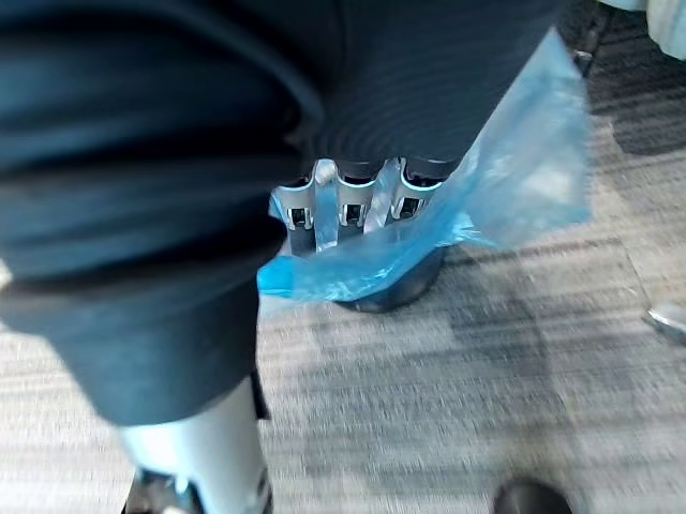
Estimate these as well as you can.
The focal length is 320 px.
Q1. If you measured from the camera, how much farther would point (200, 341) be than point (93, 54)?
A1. 0.035 m.

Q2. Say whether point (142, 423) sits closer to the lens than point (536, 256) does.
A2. Yep.

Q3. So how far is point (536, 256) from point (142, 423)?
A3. 0.363 m.

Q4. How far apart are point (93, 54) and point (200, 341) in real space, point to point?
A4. 0.056 m.

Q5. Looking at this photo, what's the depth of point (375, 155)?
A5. 0.066 m.

